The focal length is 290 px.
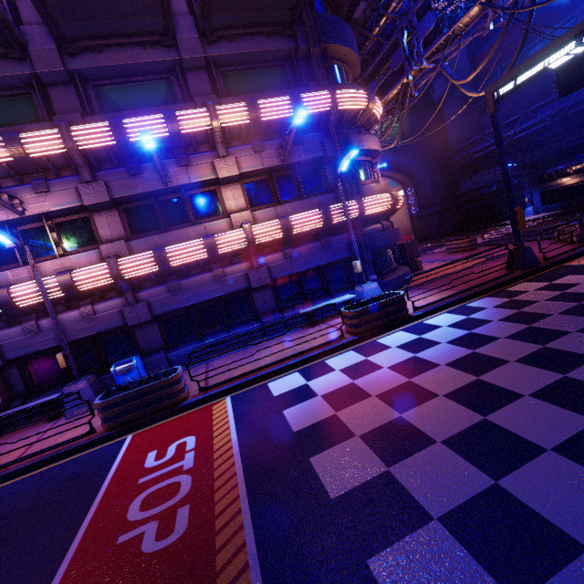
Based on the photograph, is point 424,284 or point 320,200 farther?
point 424,284

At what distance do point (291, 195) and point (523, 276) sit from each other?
1005cm

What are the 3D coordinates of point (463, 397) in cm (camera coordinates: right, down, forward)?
(309, 191, 528)

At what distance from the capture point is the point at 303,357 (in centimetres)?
907

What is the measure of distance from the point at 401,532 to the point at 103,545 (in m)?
4.24

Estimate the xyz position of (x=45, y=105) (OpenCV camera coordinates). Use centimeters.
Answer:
(-909, -687, 1075)

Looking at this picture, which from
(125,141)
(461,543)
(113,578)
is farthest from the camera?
(125,141)

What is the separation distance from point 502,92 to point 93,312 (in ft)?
56.9

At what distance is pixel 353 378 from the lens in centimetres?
720

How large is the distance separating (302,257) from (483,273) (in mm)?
8145

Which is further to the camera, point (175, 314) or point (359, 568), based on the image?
point (175, 314)

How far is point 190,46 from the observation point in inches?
451

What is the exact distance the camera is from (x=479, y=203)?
3838 centimetres

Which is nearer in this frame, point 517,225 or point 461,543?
point 461,543

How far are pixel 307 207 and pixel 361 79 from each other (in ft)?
41.0

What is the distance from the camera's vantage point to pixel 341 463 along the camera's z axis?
455 cm

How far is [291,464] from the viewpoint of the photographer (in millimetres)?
4824

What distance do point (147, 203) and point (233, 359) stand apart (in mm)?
7254

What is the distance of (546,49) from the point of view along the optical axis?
932 cm

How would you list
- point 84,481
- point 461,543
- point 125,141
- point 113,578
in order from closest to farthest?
1. point 461,543
2. point 113,578
3. point 84,481
4. point 125,141

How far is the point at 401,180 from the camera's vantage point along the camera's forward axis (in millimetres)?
44219

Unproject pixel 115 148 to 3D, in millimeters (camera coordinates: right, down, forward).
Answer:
(-6463, -5260, 10688)

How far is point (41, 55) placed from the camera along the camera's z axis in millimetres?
10172
